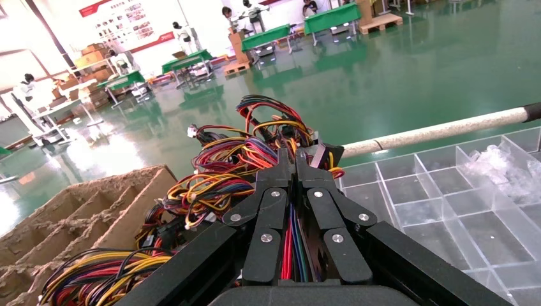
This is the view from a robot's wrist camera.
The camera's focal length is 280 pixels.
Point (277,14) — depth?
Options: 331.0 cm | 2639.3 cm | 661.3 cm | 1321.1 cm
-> 661.3 cm
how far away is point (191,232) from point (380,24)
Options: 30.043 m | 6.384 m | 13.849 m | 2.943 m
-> 6.384 m
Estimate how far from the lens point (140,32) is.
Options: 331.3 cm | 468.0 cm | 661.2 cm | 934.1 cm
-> 661.2 cm
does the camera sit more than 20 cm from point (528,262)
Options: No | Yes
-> Yes
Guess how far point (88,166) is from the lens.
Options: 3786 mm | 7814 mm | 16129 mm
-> 3786 mm
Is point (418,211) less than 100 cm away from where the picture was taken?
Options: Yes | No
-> Yes
